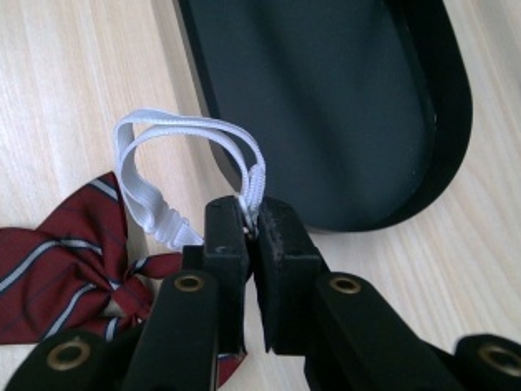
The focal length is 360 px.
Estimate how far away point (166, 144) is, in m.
0.219
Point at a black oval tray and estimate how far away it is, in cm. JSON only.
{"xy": [334, 75], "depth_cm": 23.4}
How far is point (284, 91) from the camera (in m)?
0.229
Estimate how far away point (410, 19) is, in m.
0.237
